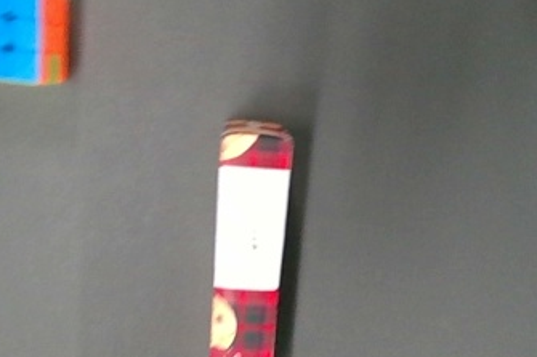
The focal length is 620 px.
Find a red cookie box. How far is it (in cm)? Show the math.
Position in the image: (250, 306)
Edge pixels: (211, 304), (278, 310)
Apparent span = √((278 − 211)² + (310 − 304)²) = 67 px
Actual span ≈ 4.2 cm
Depth = focal length × actual span / apparent span = 620 × 4.2 / 67 = 38.9 cm
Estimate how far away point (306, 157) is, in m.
0.446
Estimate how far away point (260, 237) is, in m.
0.370
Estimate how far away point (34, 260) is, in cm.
45.7
